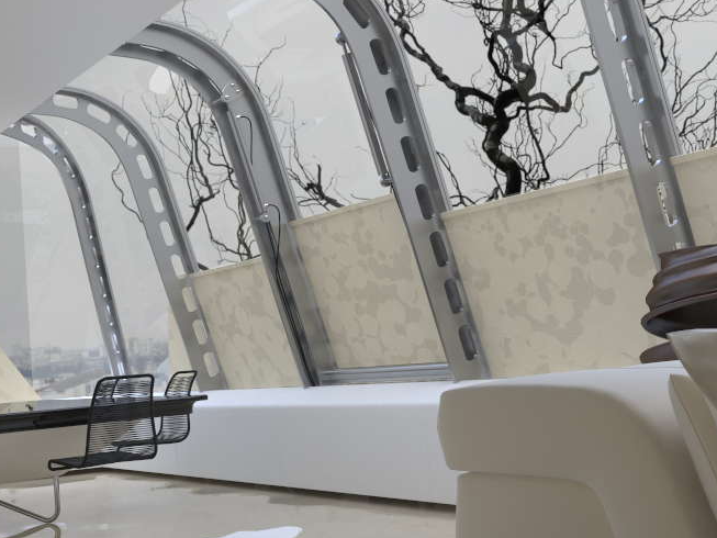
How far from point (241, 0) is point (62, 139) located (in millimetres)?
3449

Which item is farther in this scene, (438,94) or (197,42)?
(197,42)

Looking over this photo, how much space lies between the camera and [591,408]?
65.6 inches

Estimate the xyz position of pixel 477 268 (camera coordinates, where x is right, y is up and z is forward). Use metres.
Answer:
(0.69, 0.00, 5.77)

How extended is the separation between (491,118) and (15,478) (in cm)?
355

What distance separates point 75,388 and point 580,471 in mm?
8683

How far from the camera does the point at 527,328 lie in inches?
222

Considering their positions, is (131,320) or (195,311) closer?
(195,311)

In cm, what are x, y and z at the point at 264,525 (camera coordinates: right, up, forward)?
(-54, -147, 552)

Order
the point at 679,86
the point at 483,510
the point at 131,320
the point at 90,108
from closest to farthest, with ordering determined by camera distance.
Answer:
the point at 483,510
the point at 679,86
the point at 90,108
the point at 131,320

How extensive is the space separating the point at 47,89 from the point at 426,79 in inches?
104

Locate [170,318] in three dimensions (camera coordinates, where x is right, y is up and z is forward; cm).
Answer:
(-170, -45, 872)

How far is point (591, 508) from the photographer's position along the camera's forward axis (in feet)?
5.56

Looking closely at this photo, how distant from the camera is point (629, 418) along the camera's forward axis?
161 centimetres

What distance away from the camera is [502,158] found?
216 inches

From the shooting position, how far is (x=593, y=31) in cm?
450

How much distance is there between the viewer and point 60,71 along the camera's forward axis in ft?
20.4

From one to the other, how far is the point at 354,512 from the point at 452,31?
2.84 m

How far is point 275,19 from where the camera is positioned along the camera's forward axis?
245 inches

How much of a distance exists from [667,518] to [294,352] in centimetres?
553

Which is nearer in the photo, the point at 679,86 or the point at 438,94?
the point at 679,86

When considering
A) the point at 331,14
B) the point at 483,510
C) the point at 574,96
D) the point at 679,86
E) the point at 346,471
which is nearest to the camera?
the point at 483,510

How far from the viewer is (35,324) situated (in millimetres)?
9413
